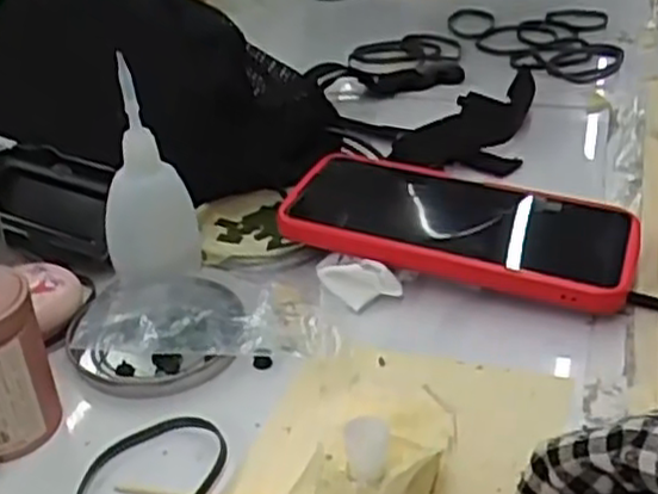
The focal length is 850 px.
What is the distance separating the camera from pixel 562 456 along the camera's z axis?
0.741 ft

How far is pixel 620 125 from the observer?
0.562 m

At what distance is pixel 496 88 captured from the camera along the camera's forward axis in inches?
26.67

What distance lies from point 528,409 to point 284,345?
10.5 cm

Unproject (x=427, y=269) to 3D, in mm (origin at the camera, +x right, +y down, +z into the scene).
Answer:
(46, 10, 403)

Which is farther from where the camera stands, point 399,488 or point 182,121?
point 182,121

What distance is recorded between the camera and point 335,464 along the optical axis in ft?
0.912

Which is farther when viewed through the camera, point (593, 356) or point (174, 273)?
point (174, 273)

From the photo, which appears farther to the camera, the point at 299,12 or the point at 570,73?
the point at 299,12

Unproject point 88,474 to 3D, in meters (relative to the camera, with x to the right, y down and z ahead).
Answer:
(-0.091, 0.086, 0.320)

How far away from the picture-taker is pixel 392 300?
40.4 cm

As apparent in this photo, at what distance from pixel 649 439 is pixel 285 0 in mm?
739

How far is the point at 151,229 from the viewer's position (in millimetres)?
416

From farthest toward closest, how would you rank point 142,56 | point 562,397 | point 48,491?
point 142,56
point 562,397
point 48,491

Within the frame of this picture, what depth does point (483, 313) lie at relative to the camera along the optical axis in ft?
1.309

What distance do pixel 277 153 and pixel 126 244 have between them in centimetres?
13.2

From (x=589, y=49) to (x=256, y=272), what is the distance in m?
0.393

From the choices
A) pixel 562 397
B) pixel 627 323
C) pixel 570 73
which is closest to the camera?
pixel 562 397

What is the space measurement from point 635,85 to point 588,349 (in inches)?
12.66

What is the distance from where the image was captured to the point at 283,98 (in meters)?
0.507

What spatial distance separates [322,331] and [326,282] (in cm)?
4.0

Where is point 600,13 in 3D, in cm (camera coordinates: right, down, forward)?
(23.8, -20.4, 76.0)

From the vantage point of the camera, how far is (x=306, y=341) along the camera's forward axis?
1.207 feet
